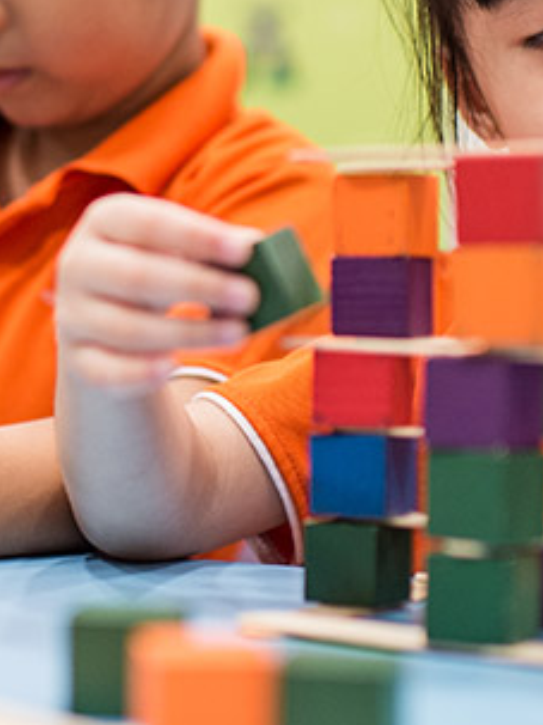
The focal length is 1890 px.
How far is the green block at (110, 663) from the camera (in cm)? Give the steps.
Edge pixels: (122, 603), (122, 719)
Physical size ≈ 3.1 cm
Size in the image = 719 − 603 = 116 px
Distance = focal length × physical size / size in the image = 1890 × 3.1 / 116 = 50.5 cm
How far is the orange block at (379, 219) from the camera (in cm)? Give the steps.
Edge pixels: (333, 214), (438, 214)
Physical size ≈ 3.7 cm
Size in the image = 438 − 333 = 105 px
Distance = focal length × physical size / size in the image = 1890 × 3.7 / 105 = 66.6 cm
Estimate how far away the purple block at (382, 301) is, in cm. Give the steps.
Edge pixels: (330, 297), (433, 297)
Physical size ≈ 3.6 cm
Size in the image = 433 − 330 = 103 px
Distance = focal length × physical size / size in the image = 1890 × 3.6 / 103 = 66.1 cm
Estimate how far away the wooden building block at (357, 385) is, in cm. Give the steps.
Edge pixels: (312, 390), (414, 390)
Physical size ≈ 3.6 cm
Size in the image = 414 − 312 = 102 px
Distance = focal length × physical size / size in the image = 1890 × 3.6 / 102 = 66.7 cm
